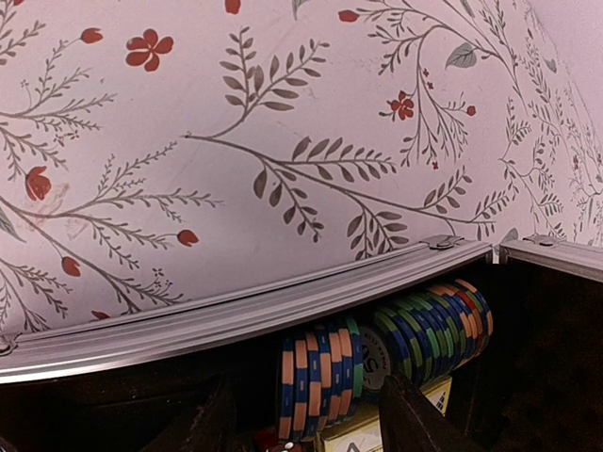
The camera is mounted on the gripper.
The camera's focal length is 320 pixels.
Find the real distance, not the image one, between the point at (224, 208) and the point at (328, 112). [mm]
54 mm
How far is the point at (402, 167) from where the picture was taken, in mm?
137 mm
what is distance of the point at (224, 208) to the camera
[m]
0.110 m
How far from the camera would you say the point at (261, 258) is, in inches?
4.6 in
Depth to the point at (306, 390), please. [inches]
3.3 in
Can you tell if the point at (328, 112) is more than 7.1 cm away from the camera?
yes
